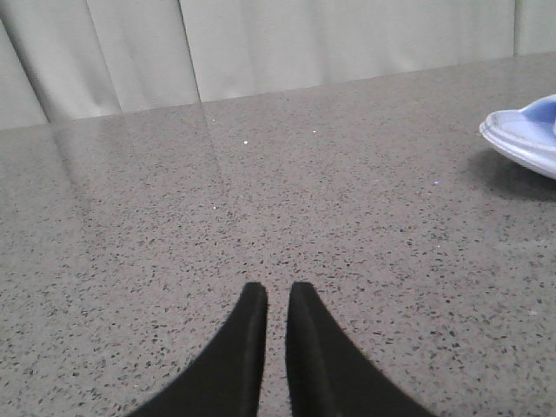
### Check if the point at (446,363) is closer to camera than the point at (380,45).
yes

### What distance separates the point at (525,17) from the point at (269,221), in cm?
48 cm

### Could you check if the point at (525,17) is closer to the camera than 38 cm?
no

